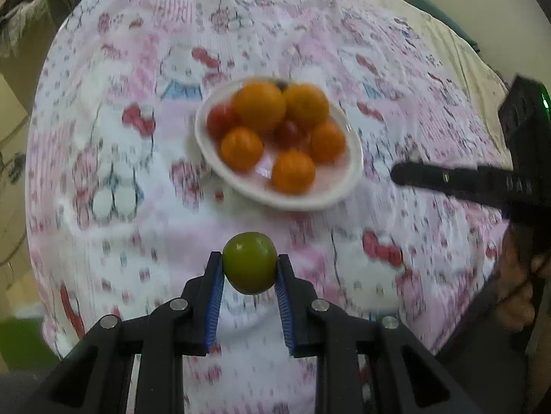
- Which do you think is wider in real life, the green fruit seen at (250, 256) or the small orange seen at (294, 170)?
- The small orange.
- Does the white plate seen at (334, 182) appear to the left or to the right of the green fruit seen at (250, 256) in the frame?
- Right.
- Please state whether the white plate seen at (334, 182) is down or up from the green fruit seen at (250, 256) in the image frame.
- Up.
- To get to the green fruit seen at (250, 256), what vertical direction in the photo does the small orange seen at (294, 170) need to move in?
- Down.
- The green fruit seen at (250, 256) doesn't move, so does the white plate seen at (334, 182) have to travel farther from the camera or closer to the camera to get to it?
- Closer.
